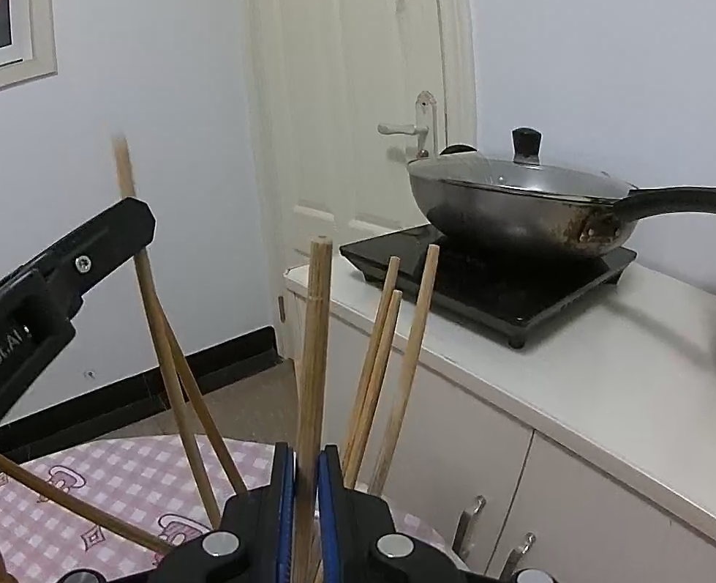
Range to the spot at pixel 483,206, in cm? 46.7 cm
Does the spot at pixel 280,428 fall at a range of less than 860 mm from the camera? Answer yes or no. No
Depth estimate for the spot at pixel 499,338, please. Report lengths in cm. 44.5 cm
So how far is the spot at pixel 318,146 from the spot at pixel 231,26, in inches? 25.5 in
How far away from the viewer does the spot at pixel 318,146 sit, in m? 1.326 m
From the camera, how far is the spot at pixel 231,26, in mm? 1429 mm
